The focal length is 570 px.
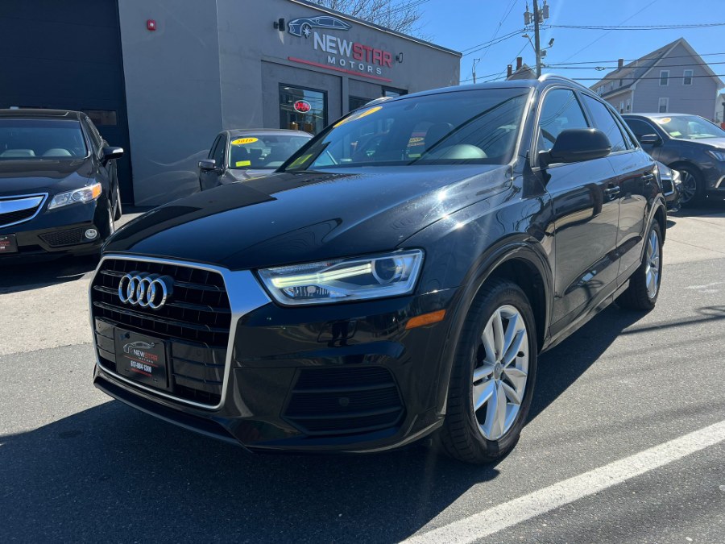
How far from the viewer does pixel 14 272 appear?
6.23m

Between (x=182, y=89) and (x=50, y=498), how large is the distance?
11.4m

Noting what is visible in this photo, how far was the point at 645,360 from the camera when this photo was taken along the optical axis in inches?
148

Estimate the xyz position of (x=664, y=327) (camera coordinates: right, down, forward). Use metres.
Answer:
(2.37, 0.44, 4.45)

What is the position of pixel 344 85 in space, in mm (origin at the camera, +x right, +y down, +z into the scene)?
(-504, -5174, 15719)

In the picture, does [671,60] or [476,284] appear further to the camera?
[671,60]

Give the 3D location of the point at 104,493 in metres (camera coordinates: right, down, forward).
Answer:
(-1.05, 0.90, 2.30)

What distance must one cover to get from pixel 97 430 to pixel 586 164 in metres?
3.08

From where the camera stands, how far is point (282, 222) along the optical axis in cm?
221

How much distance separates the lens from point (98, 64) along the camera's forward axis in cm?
1170

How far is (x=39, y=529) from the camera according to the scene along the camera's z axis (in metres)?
2.08

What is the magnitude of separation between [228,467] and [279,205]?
117cm

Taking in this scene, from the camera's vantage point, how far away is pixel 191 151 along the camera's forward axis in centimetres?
1246

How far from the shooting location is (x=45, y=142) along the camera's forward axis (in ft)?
22.1

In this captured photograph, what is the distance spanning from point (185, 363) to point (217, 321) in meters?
0.24

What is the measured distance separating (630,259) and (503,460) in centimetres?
227

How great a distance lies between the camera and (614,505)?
218 cm

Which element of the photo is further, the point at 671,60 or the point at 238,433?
the point at 671,60

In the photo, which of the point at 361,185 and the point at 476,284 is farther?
the point at 361,185

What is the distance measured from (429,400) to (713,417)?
183cm

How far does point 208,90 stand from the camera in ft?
40.8

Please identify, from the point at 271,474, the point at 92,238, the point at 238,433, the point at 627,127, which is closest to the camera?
the point at 238,433

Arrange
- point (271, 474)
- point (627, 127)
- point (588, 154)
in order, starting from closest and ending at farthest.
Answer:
point (271, 474)
point (588, 154)
point (627, 127)
